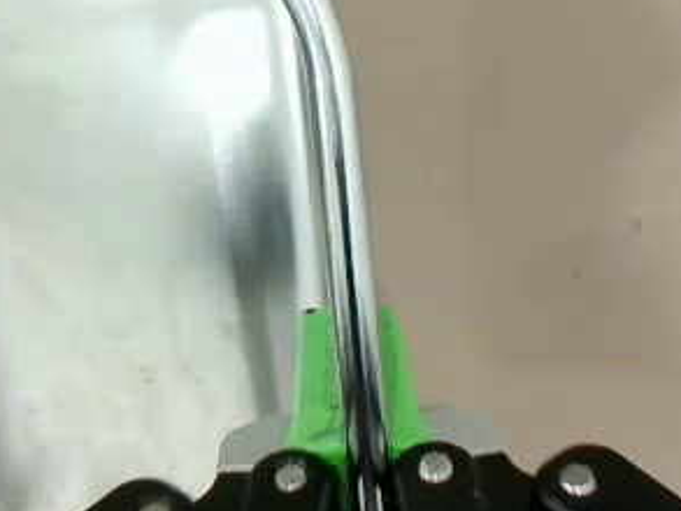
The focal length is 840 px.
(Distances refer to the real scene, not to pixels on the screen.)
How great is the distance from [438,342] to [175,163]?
11.0 centimetres

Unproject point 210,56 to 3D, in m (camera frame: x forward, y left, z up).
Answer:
(0.258, 0.041, 0.061)

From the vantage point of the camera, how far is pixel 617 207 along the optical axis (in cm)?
27.4

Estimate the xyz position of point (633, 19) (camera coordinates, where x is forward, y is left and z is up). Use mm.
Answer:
(250, -93, 74)

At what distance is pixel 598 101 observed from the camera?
10.28 inches

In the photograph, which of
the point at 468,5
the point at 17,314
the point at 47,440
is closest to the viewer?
the point at 468,5

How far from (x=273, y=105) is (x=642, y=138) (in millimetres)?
121

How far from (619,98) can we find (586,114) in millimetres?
12

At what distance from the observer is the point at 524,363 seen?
0.977 feet

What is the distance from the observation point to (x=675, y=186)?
269 mm

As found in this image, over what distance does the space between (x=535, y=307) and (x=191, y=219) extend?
0.121 metres

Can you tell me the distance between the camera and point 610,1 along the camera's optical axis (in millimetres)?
249

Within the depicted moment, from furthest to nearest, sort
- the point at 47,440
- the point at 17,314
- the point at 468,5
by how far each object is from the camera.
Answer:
the point at 47,440
the point at 17,314
the point at 468,5

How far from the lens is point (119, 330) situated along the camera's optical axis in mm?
297

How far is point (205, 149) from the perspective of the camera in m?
0.268

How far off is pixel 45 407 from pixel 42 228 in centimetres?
7.6

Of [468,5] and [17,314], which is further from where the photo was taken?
[17,314]

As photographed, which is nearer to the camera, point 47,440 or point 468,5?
point 468,5

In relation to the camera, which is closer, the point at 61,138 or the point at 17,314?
the point at 61,138

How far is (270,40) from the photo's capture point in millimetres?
251

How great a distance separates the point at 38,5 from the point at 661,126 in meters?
0.207

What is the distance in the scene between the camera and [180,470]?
0.318m

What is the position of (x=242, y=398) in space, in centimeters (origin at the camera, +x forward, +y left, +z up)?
(30.0, 3.5, -5.1)
